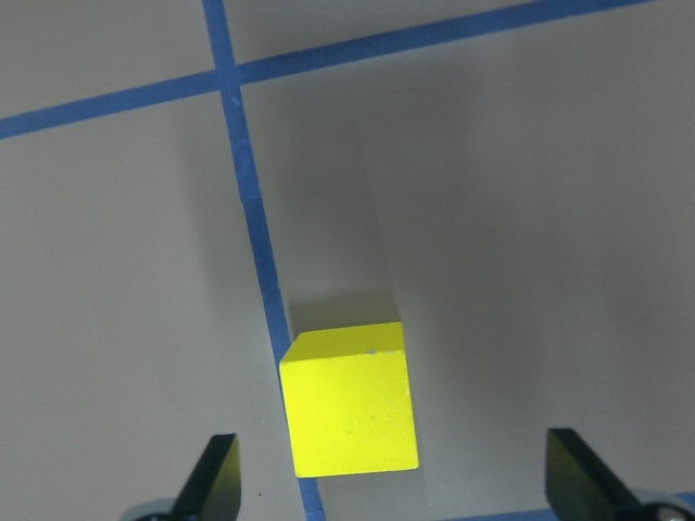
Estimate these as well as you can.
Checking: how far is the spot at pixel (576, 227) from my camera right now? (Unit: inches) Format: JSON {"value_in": 9.2}
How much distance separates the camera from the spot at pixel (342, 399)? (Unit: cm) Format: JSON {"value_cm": 20.0}
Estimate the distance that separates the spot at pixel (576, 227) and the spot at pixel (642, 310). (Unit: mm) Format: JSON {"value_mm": 50}
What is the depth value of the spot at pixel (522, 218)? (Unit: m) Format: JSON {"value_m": 0.235}
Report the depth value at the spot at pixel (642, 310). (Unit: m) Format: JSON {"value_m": 0.235}
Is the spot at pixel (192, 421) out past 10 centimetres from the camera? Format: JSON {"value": true}
